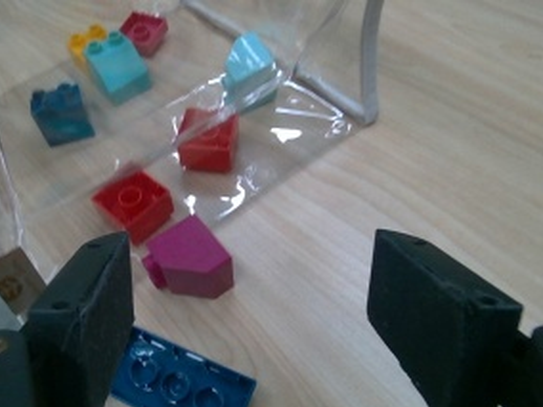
width of the teal brick at x=119, y=64 in scene ... 0.04 m
the dark blue brick at x=62, y=113 est. width ... 0.03 m
the blue flat brick at x=184, y=388/the cyan brick at x=251, y=62 farther from lens ... the cyan brick
farther target (the magenta brick at x=190, y=262, the dark blue brick at x=62, y=113) ... the dark blue brick
